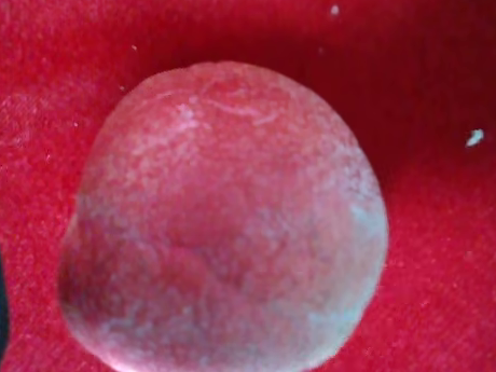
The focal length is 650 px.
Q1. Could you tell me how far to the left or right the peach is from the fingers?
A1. left: 0.4 in

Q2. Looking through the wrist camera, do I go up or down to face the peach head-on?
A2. up

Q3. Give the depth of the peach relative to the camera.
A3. 4.4 in

